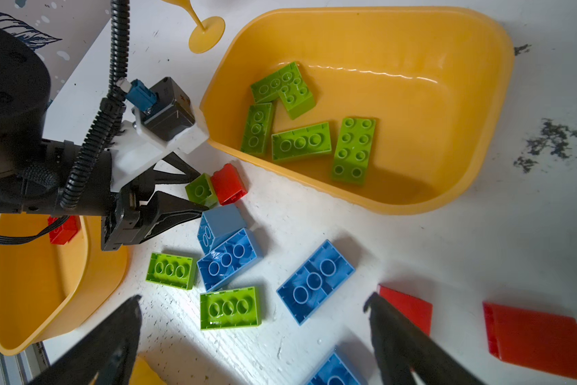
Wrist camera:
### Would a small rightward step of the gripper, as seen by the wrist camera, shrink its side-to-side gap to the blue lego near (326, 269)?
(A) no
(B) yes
B

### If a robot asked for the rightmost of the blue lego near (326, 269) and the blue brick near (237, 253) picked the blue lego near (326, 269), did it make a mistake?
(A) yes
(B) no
B

